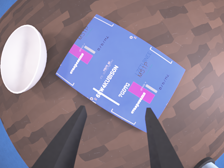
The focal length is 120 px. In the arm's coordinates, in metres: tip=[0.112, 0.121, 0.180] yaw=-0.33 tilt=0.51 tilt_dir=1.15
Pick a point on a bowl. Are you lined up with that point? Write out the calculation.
Bowl: pixel (23, 59)
Spot straight below the gripper: (116, 99)
Offset right in the picture ≈ -0.252 m
Offset up in the picture ≈ 0.084 m
Picture right, in the arm's axes = (cos(yaw), sin(yaw)) = (cos(-0.33), sin(-0.33)) = (0.946, -0.324)
Picture up, in the arm's axes = (-sin(yaw), cos(yaw)) = (0.324, 0.946)
Move = offset right * picture right + offset up * picture up = -0.252 * (0.946, -0.324) + 0.084 * (0.324, 0.946) = (-0.211, 0.161) m
Target = tip + move = (0.112, 0.121) + (-0.211, 0.161) = (-0.099, 0.282) m
Distance to move = sqrt((-0.211)^2 + 0.161^2) = 0.265 m
Lined up (within 0.02 m)? 0.265 >= 0.02, so no
